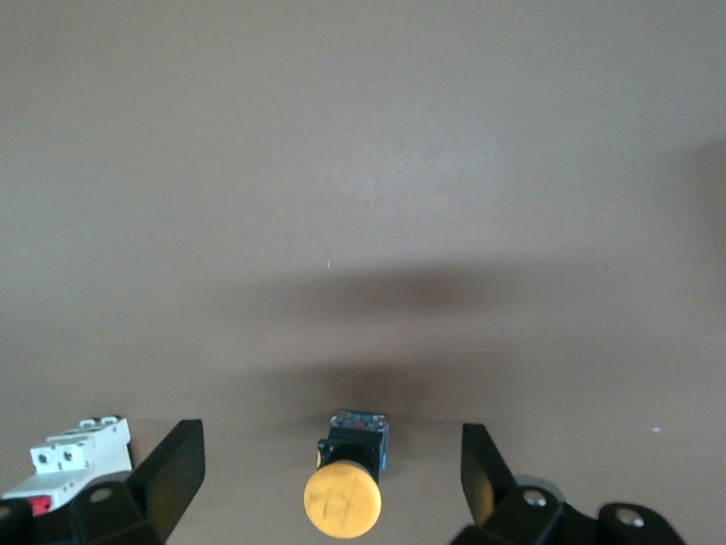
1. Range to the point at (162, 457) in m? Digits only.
0.124
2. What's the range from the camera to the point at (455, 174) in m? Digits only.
0.269
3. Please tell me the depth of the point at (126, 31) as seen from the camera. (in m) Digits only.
0.282
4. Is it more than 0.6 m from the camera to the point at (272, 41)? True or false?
false
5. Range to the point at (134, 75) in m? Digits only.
0.284
